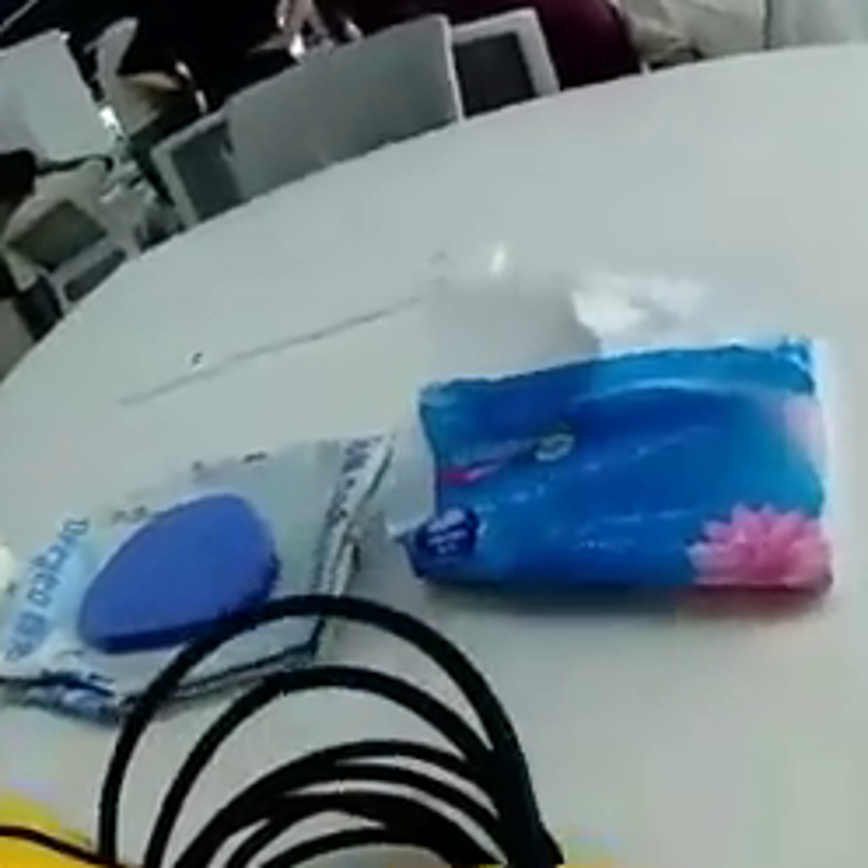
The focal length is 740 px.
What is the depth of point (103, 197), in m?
2.406
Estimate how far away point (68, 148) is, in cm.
383.8
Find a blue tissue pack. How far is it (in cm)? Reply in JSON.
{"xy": [666, 467], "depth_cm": 21.4}
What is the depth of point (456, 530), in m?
0.231
